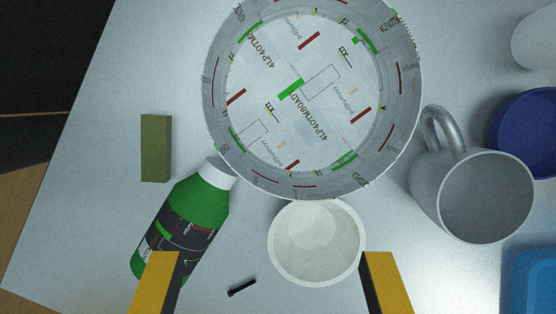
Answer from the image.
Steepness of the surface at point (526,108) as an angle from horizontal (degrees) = 0
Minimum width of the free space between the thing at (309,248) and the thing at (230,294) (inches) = 1.6
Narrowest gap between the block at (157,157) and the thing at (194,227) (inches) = 0.4
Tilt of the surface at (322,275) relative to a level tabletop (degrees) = 73
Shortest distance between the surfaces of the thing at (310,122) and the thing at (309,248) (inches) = 0.2
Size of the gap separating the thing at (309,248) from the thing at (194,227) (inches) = 1.4
